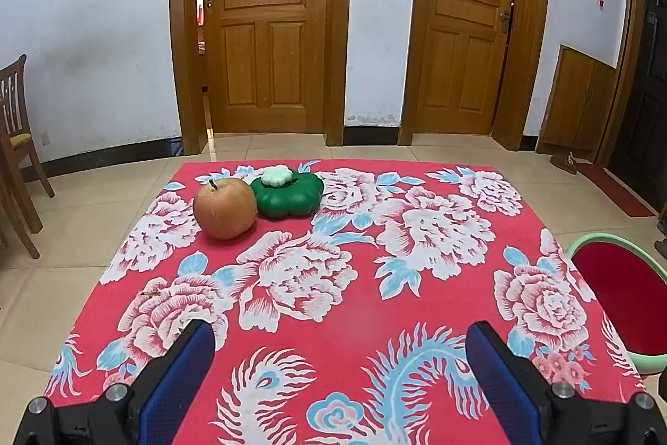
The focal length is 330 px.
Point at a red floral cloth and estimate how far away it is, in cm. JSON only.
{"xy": [339, 435], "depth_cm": 18.8}
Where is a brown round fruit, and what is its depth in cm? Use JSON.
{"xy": [224, 203], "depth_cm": 31.5}
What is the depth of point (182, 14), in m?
1.303
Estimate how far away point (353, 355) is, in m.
0.242
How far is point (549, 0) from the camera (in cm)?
144.2
